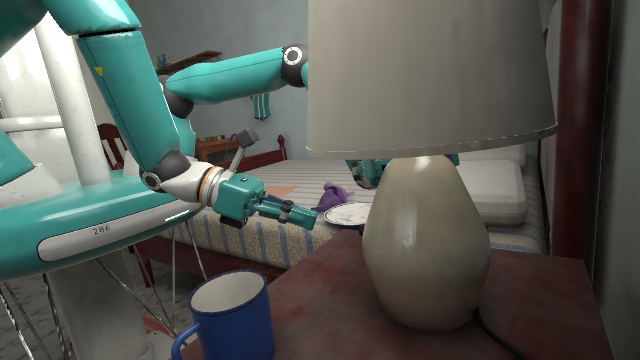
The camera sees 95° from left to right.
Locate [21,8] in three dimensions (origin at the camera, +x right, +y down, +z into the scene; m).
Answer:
(-0.343, -0.197, 0.340)

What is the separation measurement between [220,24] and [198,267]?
243.4 cm

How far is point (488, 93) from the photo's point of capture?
22.1 centimetres

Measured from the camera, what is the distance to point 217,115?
125.68 inches

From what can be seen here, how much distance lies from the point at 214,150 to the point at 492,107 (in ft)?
9.048

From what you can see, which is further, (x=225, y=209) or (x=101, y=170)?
(x=101, y=170)

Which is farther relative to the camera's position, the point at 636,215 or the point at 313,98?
the point at 636,215

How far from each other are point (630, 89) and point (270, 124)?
2583mm

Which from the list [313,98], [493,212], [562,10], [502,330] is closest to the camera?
[313,98]

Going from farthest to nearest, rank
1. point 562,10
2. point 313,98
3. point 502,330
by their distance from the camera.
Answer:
1. point 562,10
2. point 502,330
3. point 313,98

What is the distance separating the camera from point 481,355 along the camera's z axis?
0.304 m

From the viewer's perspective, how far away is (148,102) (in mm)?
387

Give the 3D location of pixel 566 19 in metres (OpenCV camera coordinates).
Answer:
(0.398, -0.259, 0.477)

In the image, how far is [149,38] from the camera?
3555 mm

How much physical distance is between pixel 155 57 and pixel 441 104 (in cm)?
420.2

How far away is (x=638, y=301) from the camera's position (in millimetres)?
354

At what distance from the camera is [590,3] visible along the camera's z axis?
1.475 feet

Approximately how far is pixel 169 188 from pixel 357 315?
1.041ft

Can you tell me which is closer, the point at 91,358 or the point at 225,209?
the point at 225,209

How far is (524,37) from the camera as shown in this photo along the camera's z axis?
229 mm

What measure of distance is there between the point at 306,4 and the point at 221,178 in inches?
90.25

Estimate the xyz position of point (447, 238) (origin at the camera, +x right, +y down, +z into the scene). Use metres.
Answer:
(0.132, 0.060, 0.305)

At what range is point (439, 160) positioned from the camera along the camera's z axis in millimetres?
328
